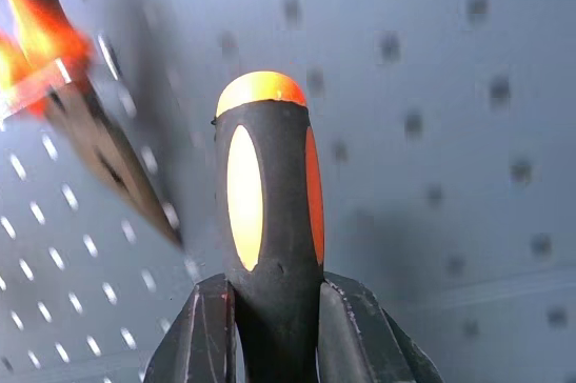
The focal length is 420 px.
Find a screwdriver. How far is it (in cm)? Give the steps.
Position in the image: (267, 197)
Opposite edges: (225, 274), (322, 266)
Span in pixels = √((322 - 225)² + (274 - 266)²) = 97 px
True span ≈ 2.1 cm
Distance = focal length · true span / span in pixels = 420 · 2.1 / 97 = 9.1 cm
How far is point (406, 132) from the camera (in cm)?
14.0
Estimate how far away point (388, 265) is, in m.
0.157
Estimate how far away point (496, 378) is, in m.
0.159
